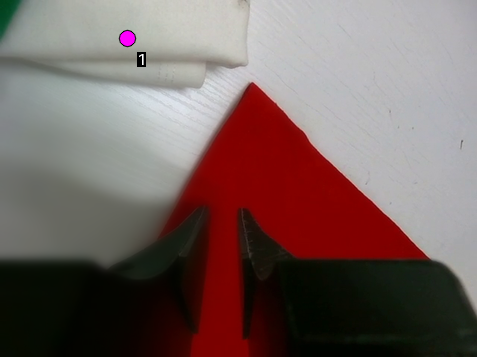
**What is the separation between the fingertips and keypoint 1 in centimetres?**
8.9

